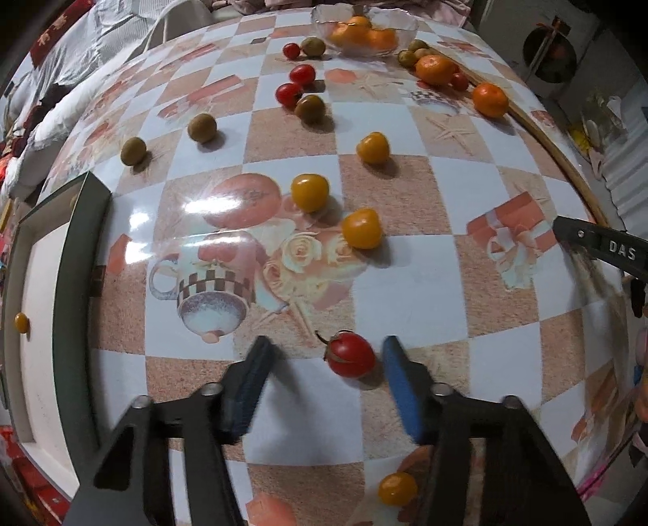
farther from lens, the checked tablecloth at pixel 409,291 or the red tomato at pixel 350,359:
The checked tablecloth
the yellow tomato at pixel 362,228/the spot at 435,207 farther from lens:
The spot at 435,207
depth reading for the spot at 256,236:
14 cm
